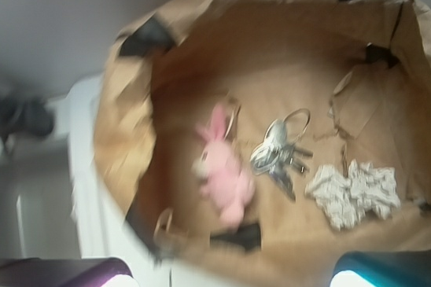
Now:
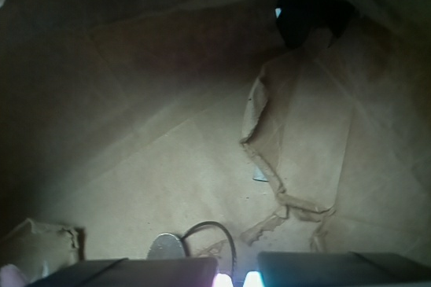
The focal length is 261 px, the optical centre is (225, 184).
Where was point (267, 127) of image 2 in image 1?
[343, 93]
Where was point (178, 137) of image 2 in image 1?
[299, 80]
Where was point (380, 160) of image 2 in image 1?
[383, 126]
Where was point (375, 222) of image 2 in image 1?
[370, 150]
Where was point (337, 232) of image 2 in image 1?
[354, 148]
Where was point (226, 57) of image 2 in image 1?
[336, 52]
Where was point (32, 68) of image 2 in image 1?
[261, 21]
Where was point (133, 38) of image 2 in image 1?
[306, 27]
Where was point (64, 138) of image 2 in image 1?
[246, 57]
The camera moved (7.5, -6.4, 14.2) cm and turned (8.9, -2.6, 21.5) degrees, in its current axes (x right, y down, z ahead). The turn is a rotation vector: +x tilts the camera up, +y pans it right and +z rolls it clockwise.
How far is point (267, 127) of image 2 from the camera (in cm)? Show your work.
Match in image 1: (343, 93)
Lens distortion: small
Corrected for the turn = (343, 93) rotated by (-8.9, 2.6, -21.5) degrees = (318, 97)
Parallax in x = 318 - 267 = 51 px
Pixels from centre = 318 - 225 = 93 px
Depth = (focal length * move right - pixels from centre * move ahead) / parallax = (261 * 7.5 - 93 * 14.2) / 51 = (1957.5 - 1320.6) / 51 = 636.9 / 51 = 12.5 cm
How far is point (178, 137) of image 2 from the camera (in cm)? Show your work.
Match in image 1: (299, 80)
Lens distortion: small
Corrected for the turn = (299, 80) rotated by (-8.9, 2.6, -21.5) degrees = (273, 102)
Parallax in x = 273 - 178 = 95 px
Pixels from centre = 273 - 225 = 48 px
Depth = (focal length * move right - pixels from centre * move ahead) / parallax = (261 * 7.5 - 48 * 14.2) / 95 = (1957.5 - 681.6) / 95 = 1275.9 / 95 = 13.4 cm
